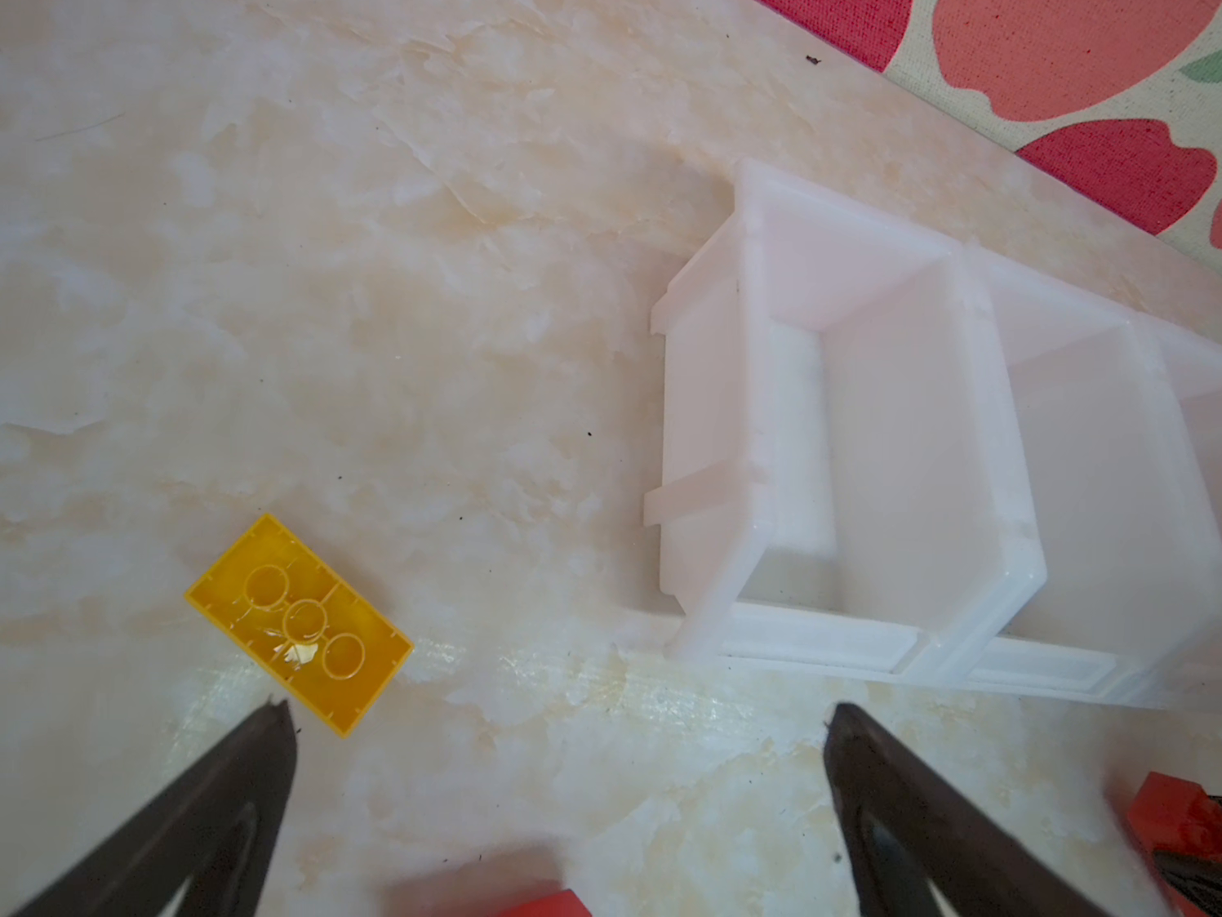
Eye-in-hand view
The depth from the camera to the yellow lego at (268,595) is 17.5 centimeters.
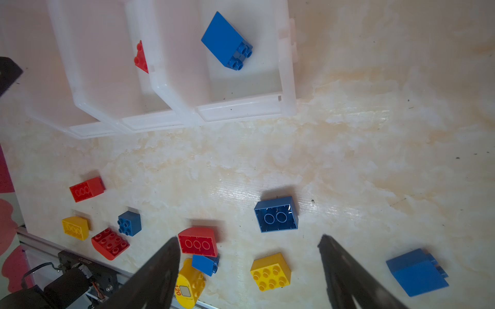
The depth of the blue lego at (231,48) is 17.7 centimeters.
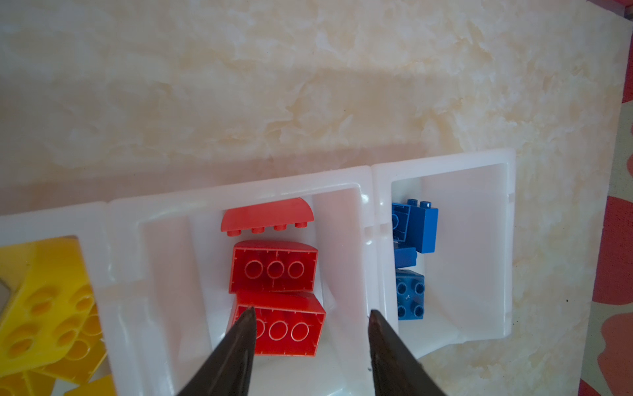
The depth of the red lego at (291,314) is 15.4 centimeters.
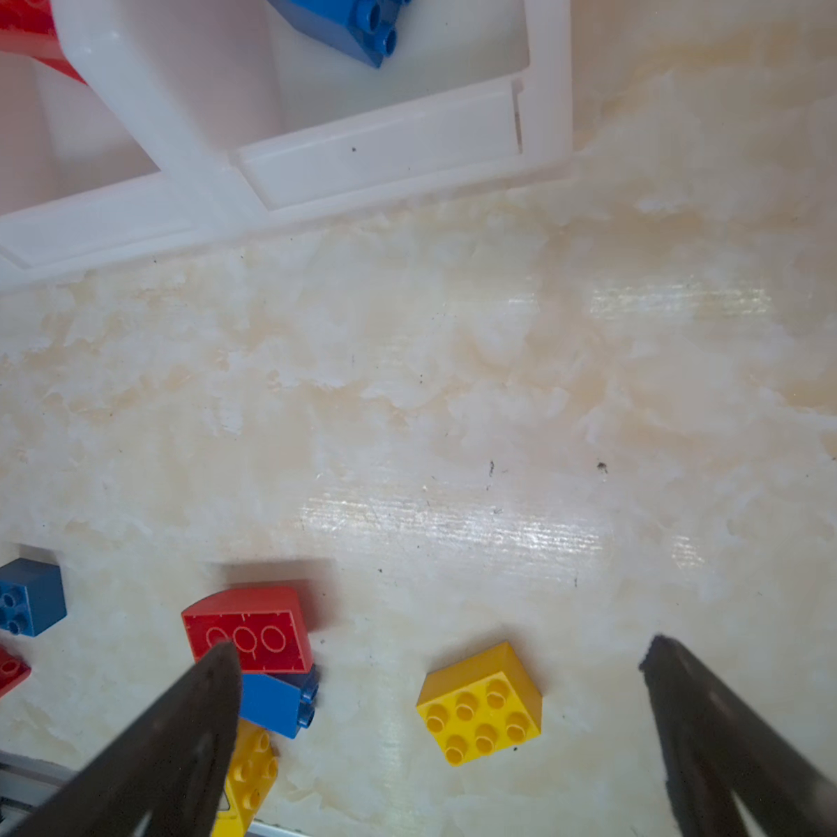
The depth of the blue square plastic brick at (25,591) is 26.3 centimeters.
